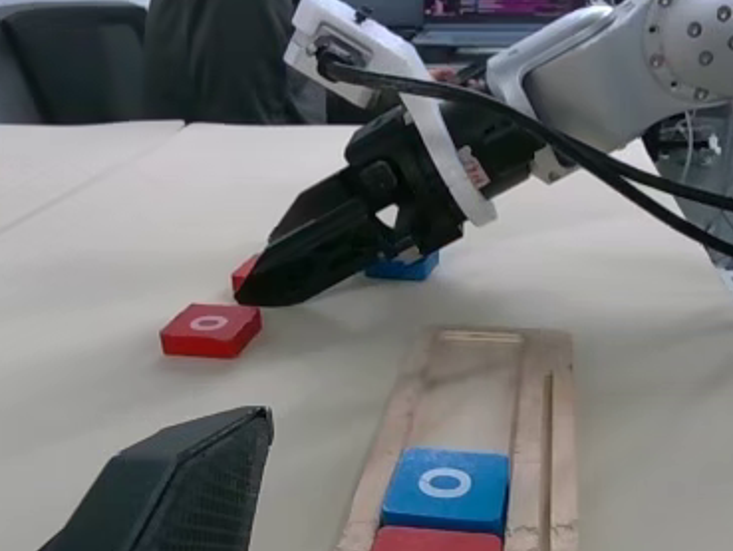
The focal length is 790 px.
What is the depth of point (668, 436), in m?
0.245
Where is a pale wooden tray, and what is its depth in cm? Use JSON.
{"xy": [485, 390], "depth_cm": 26.1}
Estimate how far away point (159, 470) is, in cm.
7.4
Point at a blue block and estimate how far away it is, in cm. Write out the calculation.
Position in the image: (445, 490)
Edges: (390, 485), (507, 495)
Apparent span = √((507 - 390)² + (495 - 485)²) = 117 px
Real span ≈ 3.0 cm
Depth = focal length × real span / apparent span = 790 × 3.0 / 117 = 20.3 cm
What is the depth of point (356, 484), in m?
0.221
